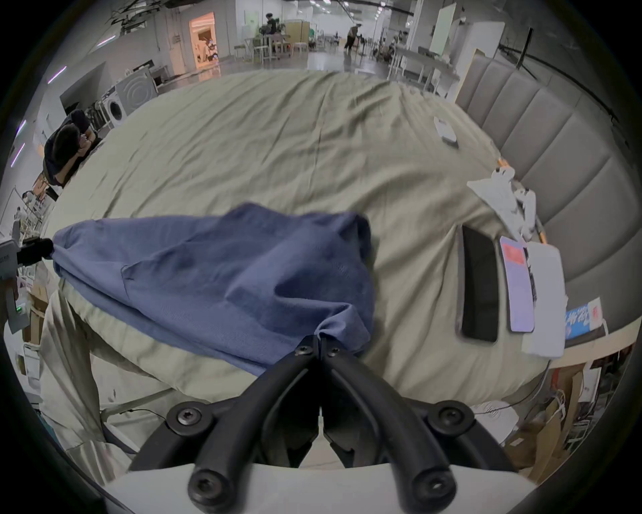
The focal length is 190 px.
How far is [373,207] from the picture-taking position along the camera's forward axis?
9.00 inches

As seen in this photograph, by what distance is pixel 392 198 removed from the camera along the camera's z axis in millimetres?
237

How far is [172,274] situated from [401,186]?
0.315m

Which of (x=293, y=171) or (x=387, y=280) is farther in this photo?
(x=293, y=171)

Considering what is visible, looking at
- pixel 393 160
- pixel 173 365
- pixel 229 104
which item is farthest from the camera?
pixel 229 104

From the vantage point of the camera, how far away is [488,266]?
0.199 m

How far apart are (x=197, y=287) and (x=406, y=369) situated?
0.222 m

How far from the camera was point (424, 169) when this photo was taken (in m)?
0.276

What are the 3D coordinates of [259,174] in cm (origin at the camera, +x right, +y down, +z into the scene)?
(-8.8, -11.7, 24.3)

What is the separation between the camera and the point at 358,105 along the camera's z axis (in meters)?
0.375

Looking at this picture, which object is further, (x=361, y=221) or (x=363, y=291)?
(x=361, y=221)

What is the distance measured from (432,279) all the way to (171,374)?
0.303 m

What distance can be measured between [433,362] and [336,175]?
26.1cm

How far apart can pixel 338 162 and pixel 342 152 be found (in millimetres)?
32

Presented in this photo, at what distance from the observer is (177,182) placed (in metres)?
0.233

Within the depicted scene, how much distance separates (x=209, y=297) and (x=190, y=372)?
0.268 feet

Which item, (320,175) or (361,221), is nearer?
(361,221)

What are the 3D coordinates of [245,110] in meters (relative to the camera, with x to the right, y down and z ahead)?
(-0.181, -0.348, 0.340)

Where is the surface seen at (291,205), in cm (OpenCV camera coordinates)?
(-3.6, -6.2, 22.2)

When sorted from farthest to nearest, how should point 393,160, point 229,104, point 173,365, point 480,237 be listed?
point 229,104 → point 393,160 → point 480,237 → point 173,365

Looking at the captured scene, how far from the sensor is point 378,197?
236 mm

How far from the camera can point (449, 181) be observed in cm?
27.1

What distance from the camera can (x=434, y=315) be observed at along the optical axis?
0.175 metres
